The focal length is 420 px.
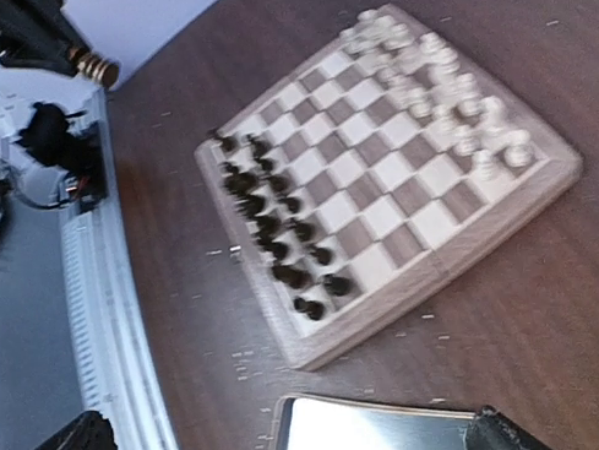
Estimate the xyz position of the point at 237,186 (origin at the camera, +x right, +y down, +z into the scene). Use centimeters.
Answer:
(-6.4, -3.9, 42.0)

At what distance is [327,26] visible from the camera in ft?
1.629

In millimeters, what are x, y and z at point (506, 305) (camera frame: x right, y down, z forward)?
(157, 62, 286)

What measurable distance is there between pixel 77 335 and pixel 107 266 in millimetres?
105

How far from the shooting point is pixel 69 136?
57.7 cm

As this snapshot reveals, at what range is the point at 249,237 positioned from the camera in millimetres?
394

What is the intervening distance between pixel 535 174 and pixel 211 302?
325mm

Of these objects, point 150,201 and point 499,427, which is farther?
point 150,201

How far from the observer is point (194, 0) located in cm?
67.6

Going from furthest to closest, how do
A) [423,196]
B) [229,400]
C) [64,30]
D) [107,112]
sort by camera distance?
[107,112] → [229,400] → [423,196] → [64,30]

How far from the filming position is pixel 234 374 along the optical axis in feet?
1.223

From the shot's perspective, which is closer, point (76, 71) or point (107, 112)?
point (76, 71)

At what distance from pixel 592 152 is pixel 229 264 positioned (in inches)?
14.24

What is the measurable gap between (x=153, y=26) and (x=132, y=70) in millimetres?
98

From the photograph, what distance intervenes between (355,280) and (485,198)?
0.121 meters

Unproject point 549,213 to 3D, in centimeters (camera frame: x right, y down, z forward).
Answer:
(20.1, -0.8, 29.4)

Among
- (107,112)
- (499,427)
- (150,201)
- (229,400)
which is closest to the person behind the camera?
(499,427)

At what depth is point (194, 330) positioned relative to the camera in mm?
414

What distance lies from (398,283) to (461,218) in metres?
0.069

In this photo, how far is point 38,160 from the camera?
0.537m

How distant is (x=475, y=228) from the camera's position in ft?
0.969

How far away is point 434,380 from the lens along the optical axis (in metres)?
0.292

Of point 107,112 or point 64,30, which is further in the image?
point 107,112
